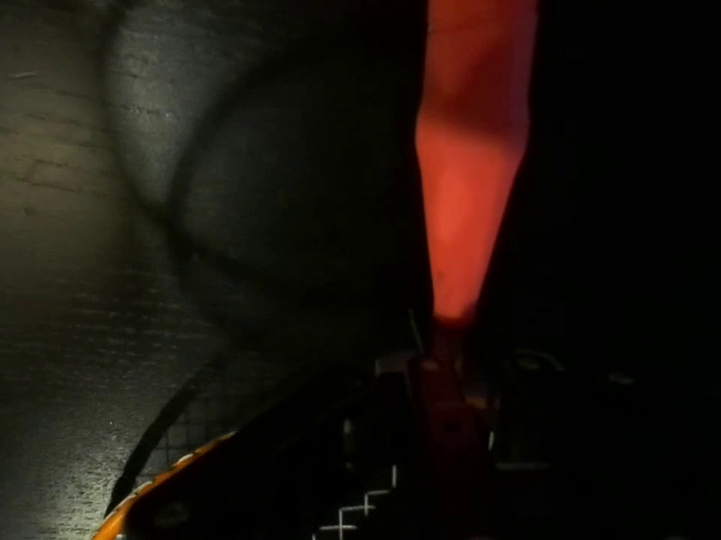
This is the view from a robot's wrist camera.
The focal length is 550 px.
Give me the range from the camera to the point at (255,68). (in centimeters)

About 17.1 cm.

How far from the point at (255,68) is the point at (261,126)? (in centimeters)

About 1.7 cm.

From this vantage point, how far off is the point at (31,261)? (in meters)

About 0.184 m.

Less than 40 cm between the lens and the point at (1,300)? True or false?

True.

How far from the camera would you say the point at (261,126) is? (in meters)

About 0.177 m.

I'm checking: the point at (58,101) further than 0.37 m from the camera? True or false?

False.

